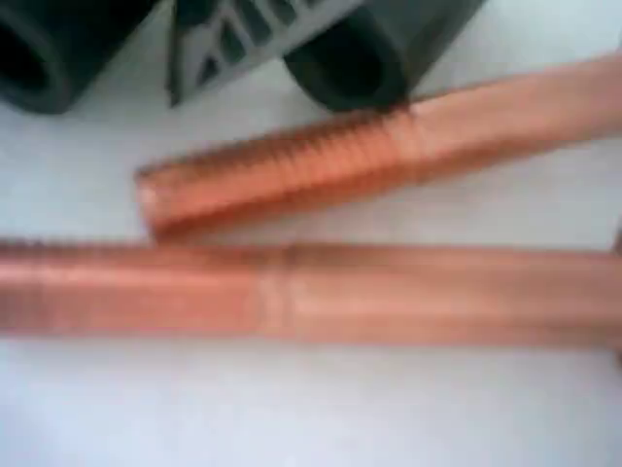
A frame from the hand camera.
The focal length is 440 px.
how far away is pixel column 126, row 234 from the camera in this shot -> Approx. 13.0 cm.
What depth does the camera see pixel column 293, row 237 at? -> Approx. 13.4 cm.
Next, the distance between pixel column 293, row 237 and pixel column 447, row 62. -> Approx. 6.5 cm.
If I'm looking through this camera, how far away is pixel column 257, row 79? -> Approx. 11.3 cm.
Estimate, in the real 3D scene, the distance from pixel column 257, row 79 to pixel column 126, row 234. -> Approx. 6.0 cm.
